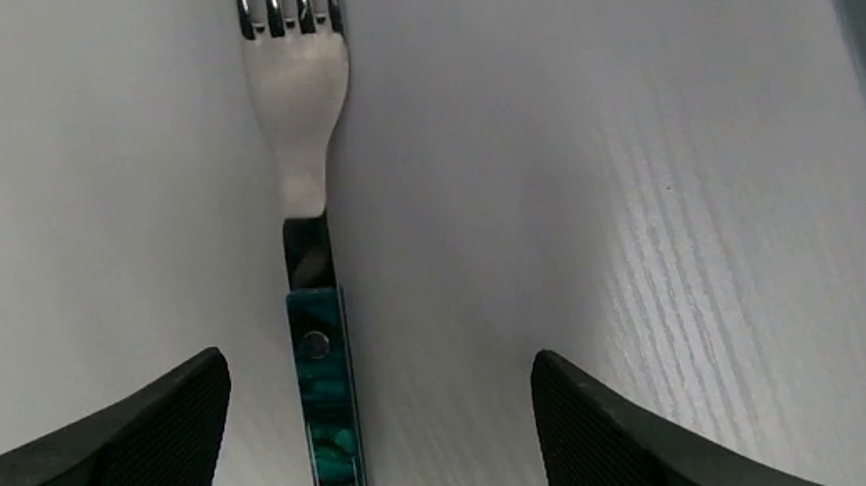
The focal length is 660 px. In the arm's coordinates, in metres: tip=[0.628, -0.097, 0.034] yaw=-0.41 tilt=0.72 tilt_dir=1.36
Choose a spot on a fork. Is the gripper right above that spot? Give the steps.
Fork: pixel (310, 297)
Going straight down, the gripper lands at: (385, 345)
Error right in the picture ≈ -0.015 m
Error up in the picture ≈ 0.014 m
Picture right, in the arm's axes = (cos(yaw), sin(yaw)) = (cos(-0.41), sin(-0.41)) = (0.917, -0.399)
Picture up, in the arm's axes = (-sin(yaw), cos(yaw)) = (0.399, 0.917)
Move = error right · picture right + error up · picture up = -0.015 · (0.917, -0.399) + 0.014 · (0.399, 0.917) = (-0.008, 0.019) m
Goal = tip + move = (0.628, -0.097) + (-0.008, 0.019) = (0.620, -0.078) m
Length of the move = √((-0.008)² + 0.019²) = 0.021 m
Lined up (within 0.02 m)? 0.021 ≥ 0.02, so no
